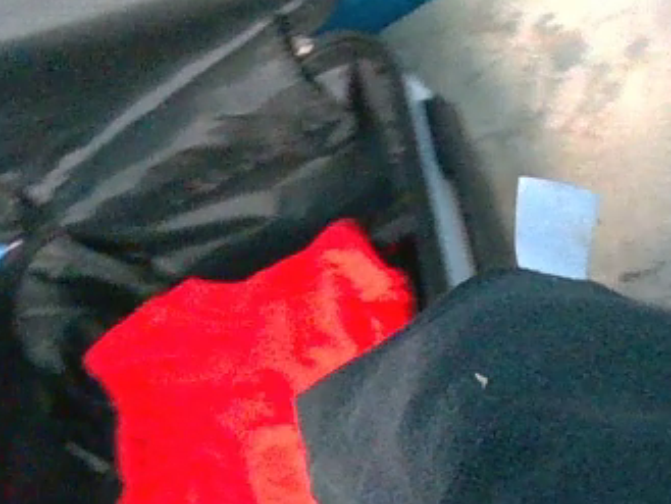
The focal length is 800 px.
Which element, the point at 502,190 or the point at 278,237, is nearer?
the point at 502,190

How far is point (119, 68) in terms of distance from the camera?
523 mm

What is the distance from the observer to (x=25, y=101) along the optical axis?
0.55 m

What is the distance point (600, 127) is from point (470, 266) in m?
0.13

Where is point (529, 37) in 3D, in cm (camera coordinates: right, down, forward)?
(12.5, -13.8, 50.6)

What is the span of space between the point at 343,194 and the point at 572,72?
17.3 centimetres

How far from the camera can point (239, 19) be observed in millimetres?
491

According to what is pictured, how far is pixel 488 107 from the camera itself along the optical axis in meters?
0.51

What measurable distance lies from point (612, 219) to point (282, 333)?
0.680 ft

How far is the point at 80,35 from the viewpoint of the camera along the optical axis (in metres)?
0.50

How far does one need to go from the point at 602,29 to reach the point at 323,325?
0.801ft

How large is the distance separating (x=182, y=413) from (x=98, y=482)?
0.10 metres

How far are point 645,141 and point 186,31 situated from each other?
0.28m

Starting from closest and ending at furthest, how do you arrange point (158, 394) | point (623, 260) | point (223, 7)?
point (623, 260) → point (223, 7) → point (158, 394)

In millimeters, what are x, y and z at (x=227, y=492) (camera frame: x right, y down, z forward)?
(-64, 146, 495)

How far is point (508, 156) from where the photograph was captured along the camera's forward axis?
49.3 cm

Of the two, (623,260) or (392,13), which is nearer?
(623,260)

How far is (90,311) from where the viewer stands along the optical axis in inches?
24.94

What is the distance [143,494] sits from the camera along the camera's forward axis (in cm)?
53.4

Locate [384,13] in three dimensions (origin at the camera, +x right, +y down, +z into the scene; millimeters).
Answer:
(38, -179, 606)

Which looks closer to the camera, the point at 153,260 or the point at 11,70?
the point at 11,70

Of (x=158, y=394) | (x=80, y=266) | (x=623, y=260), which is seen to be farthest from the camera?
(x=80, y=266)

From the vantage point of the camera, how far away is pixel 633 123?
1.442 feet
